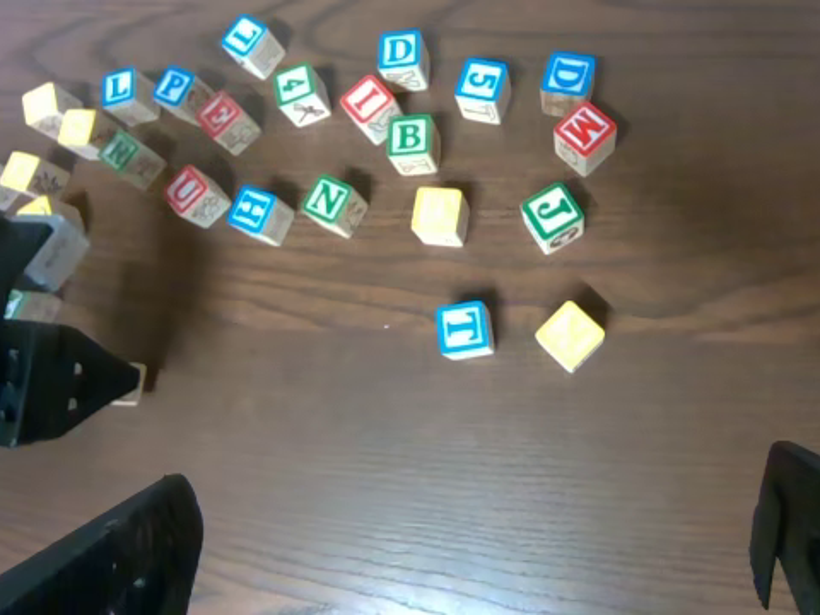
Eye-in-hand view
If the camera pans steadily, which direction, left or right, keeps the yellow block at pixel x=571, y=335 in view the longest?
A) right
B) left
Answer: A) right
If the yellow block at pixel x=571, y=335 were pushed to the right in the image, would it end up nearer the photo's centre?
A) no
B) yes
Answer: A) no
